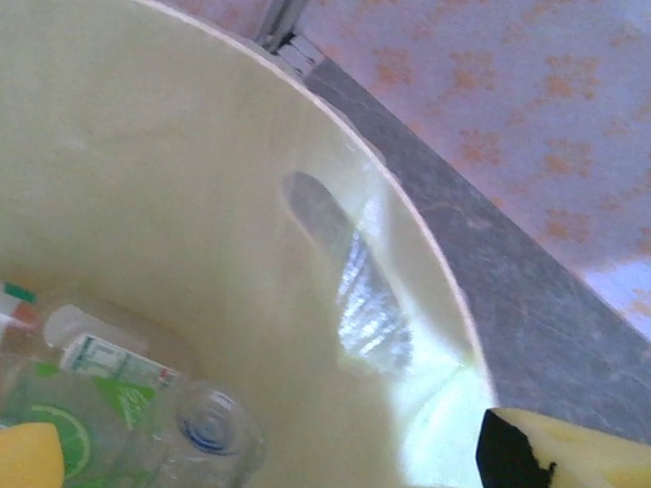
<question>Operator question: how far should I jog the arm left/right and up/down to center on the bin @ (116, 173)?</question>
<answer>left 7.2 cm / up 0.3 cm</answer>
<question>How far ahead of the fingertips, along the gripper's axis, is the bin @ (116, 173)?</question>
<answer>around 15.5 cm</answer>
